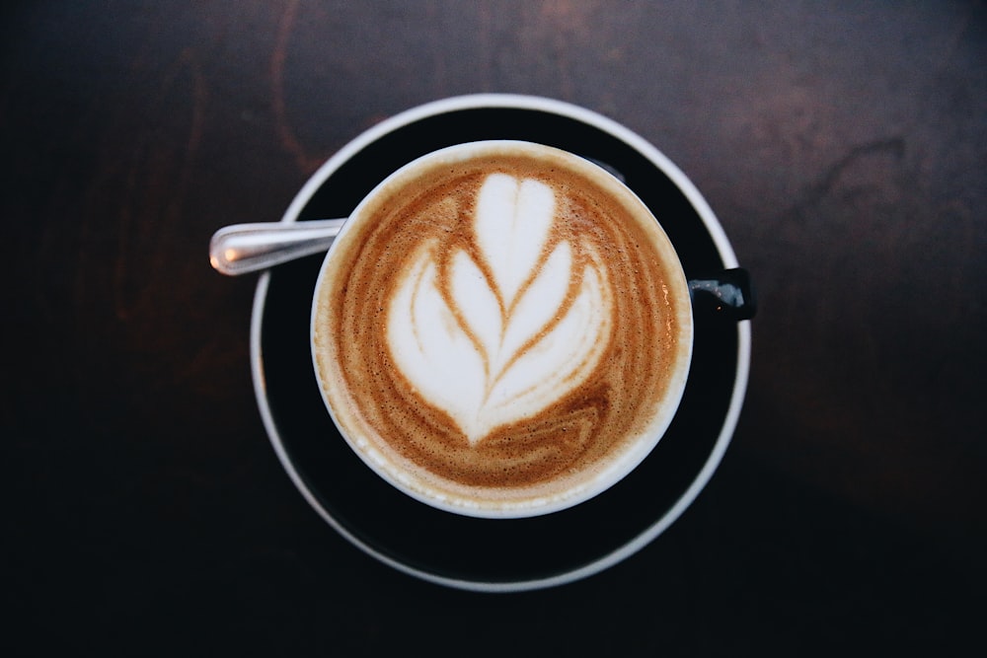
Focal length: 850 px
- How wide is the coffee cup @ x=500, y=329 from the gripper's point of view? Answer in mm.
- 101 millimeters.
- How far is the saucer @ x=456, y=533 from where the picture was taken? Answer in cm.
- 25.7 centimeters.
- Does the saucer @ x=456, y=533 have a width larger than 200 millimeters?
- No.
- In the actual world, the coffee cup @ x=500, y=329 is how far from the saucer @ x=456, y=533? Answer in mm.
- 70 millimeters.
